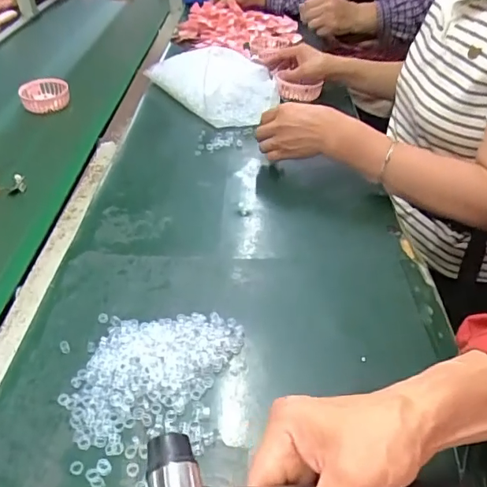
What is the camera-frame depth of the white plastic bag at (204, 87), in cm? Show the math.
Opposite edges: (163, 60), (257, 125)
Real size across the view ≈ 21.8 cm
Size in pixels = √((257 − 163)² + (125 − 60)²) = 114 px
Focal length ≈ 480 px
Distance = focal length × real size ÷ size in pixels = 480 × 21.8 ÷ 114 = 91.8 cm
